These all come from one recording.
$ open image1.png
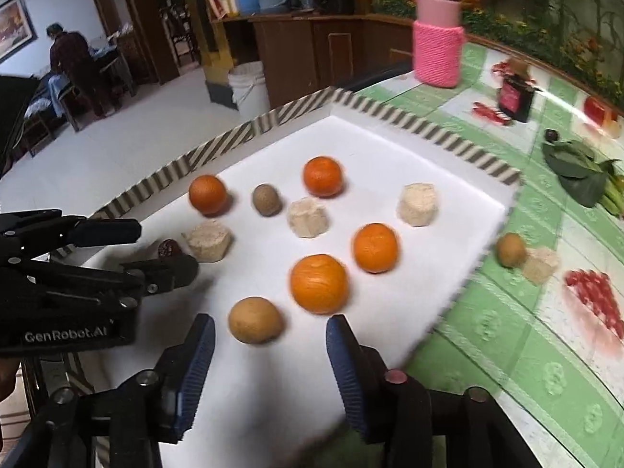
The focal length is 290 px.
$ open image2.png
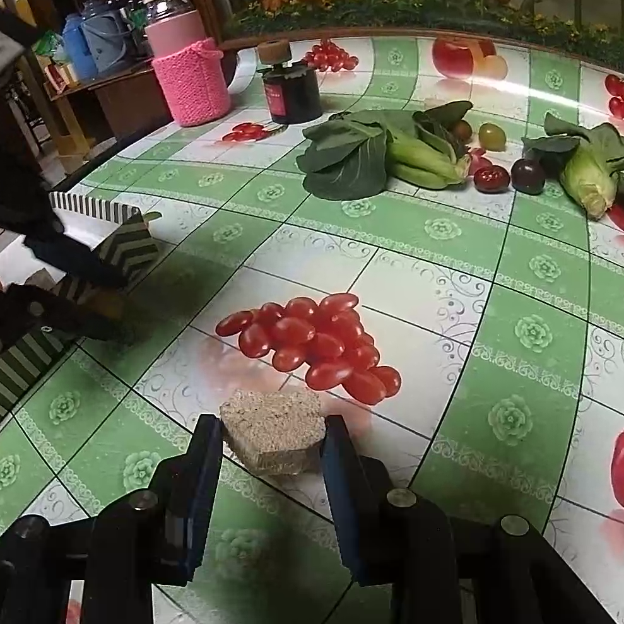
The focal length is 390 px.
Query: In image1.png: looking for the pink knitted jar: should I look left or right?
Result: Right.
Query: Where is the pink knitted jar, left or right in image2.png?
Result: Left.
